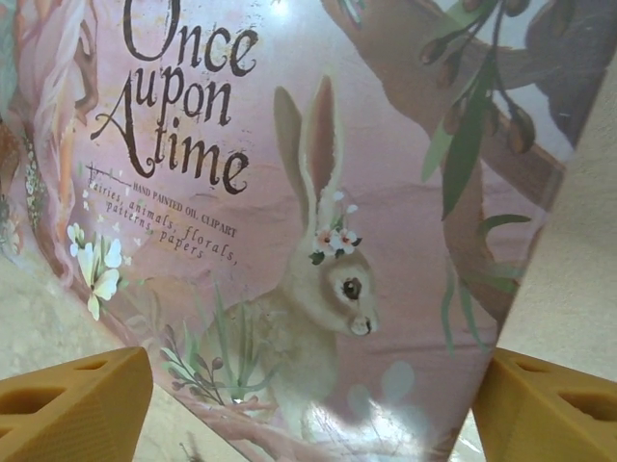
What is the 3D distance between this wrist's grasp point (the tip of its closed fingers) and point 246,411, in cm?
2.2

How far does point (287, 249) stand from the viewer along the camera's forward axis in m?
0.087

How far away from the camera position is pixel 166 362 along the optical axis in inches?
4.56

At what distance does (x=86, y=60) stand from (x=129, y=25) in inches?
1.01

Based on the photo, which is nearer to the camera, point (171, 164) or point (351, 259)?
point (351, 259)

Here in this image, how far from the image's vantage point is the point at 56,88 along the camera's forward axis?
0.139 meters

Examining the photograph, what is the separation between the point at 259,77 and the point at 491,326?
2.79 inches

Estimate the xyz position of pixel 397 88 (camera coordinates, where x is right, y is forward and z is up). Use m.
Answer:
(0.017, 0.070, 0.026)

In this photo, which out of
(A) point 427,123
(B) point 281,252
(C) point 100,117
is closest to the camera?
(A) point 427,123

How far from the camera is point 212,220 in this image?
100 millimetres

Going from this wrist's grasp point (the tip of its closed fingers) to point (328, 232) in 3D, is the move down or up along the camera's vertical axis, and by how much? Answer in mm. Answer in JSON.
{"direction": "up", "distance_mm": 33}

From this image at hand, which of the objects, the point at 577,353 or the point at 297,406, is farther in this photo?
the point at 577,353

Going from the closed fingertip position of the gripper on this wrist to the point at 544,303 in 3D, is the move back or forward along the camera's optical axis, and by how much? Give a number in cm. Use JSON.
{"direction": "forward", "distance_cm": 4.0}

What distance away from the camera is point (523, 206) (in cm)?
6.0

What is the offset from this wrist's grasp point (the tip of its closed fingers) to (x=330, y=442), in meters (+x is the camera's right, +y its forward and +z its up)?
(0.005, -0.009, -0.014)

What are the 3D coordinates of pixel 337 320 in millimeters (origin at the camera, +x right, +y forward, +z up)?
(7, 81, -20)

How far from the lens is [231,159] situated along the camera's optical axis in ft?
0.310

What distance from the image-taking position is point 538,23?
0.057 metres

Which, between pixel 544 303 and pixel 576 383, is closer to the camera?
pixel 576 383

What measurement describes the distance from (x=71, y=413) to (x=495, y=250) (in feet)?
0.256

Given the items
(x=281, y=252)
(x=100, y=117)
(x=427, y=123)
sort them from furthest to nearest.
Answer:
1. (x=100, y=117)
2. (x=281, y=252)
3. (x=427, y=123)

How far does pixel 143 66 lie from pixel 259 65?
0.045 meters

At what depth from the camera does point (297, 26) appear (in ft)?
0.265

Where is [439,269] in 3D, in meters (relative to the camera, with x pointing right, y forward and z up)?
(0.024, 0.068, -0.007)

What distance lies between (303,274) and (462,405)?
40 mm

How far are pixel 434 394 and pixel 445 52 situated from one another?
0.062 meters

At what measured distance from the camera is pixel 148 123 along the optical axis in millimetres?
112
